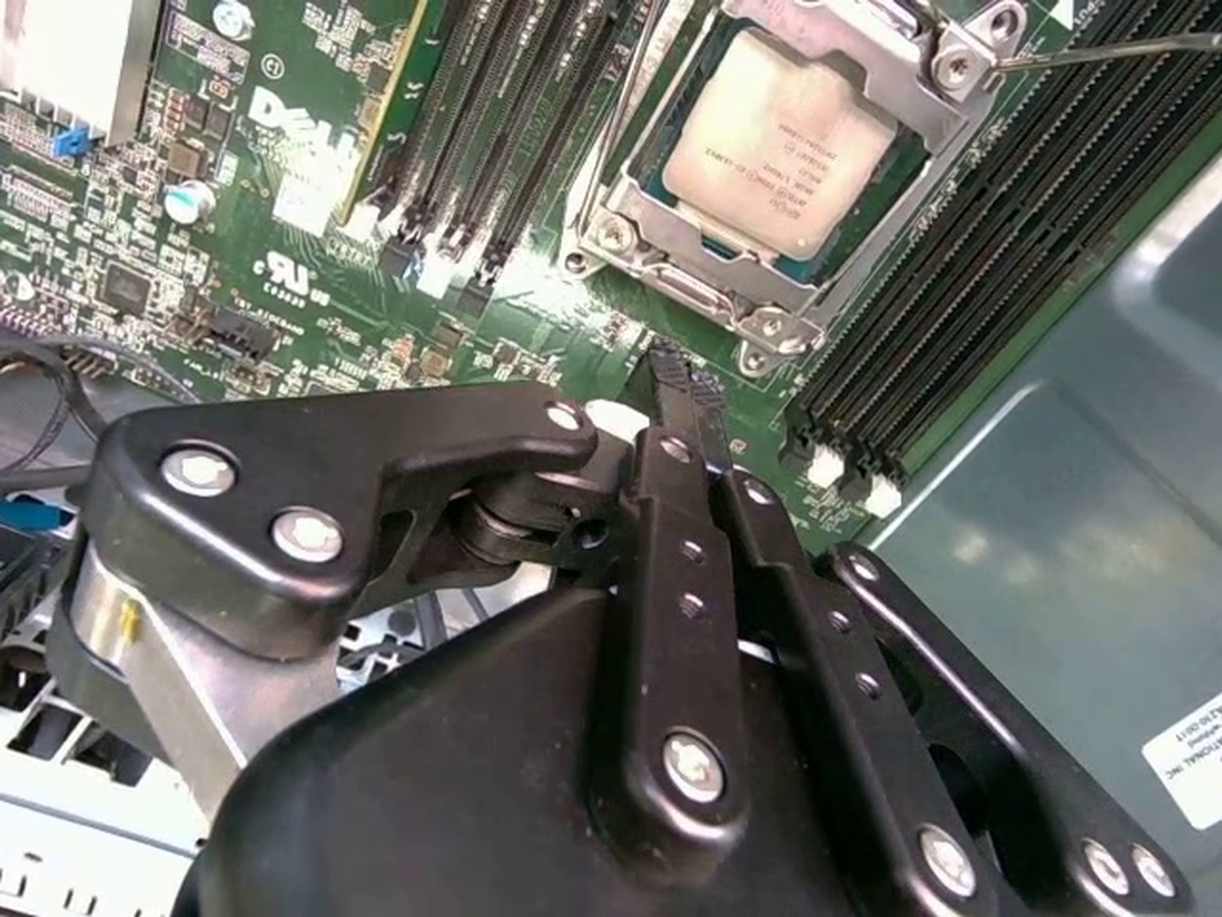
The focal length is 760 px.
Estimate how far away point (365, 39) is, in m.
0.169
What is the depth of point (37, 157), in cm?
18.4
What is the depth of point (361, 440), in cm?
8.6
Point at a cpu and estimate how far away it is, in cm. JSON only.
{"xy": [789, 146], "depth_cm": 17.2}
